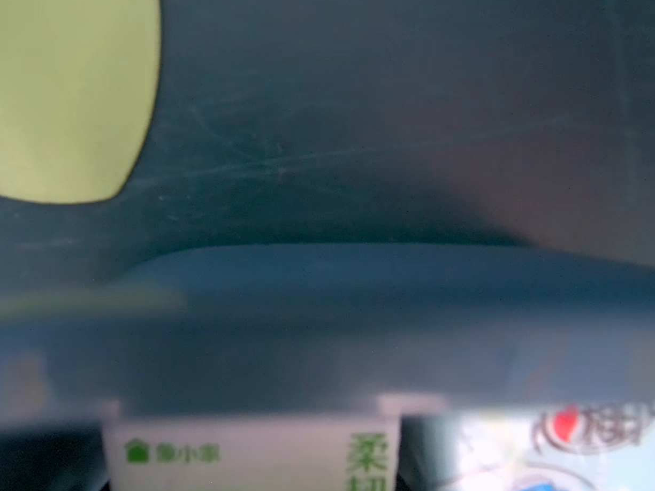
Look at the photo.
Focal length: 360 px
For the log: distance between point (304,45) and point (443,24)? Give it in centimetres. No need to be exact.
3
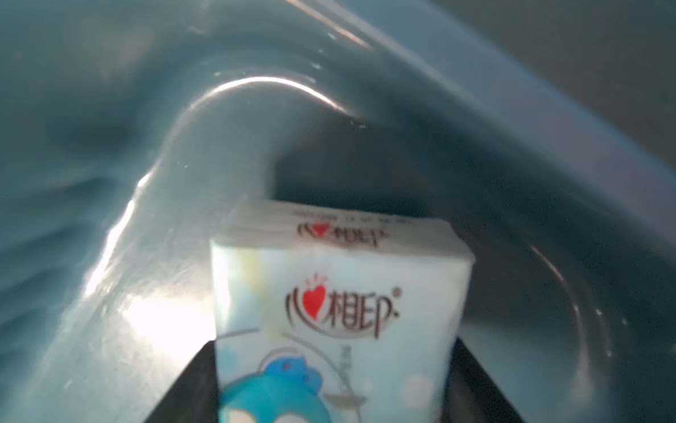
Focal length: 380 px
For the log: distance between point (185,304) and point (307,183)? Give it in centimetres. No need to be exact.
5
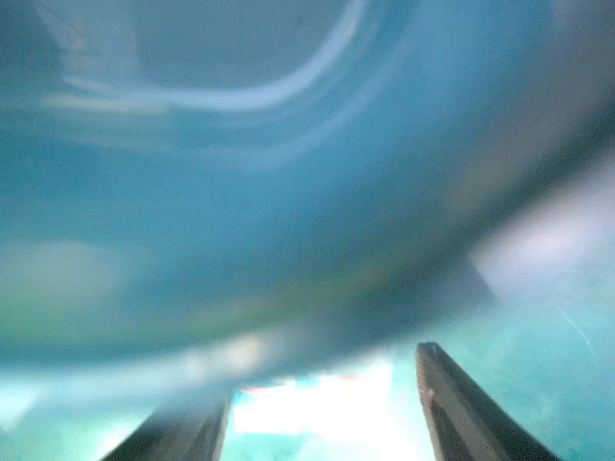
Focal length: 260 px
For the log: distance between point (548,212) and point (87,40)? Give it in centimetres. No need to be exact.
14
